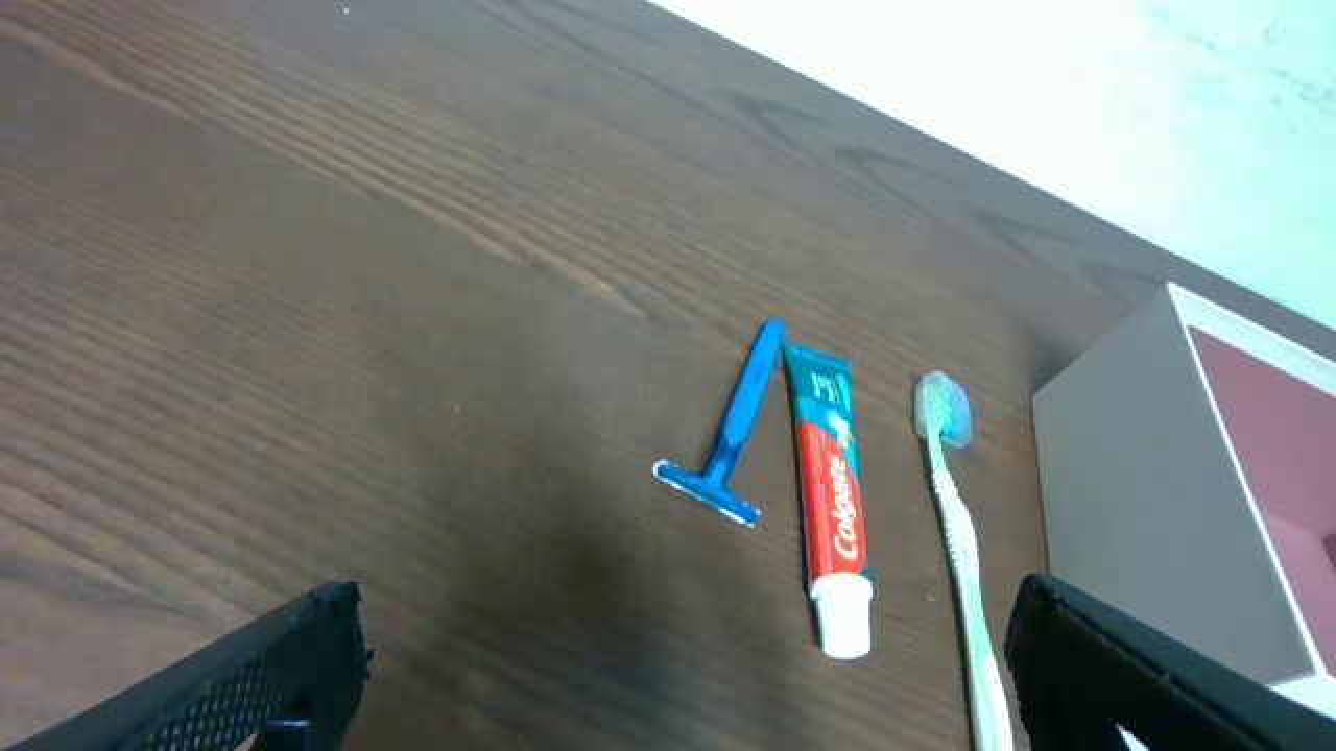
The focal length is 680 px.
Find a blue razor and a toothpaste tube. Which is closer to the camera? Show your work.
Blue razor: pixel (702, 487), depth ~ 26.1 cm
Toothpaste tube: pixel (819, 372), depth ~ 31.6 cm
Comparison: 26.1 < 31.6
Closer: blue razor
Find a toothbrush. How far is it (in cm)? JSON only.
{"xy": [944, 426], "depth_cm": 32.4}
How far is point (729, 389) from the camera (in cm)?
30.6
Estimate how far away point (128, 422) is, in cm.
21.1
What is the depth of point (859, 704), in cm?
23.3
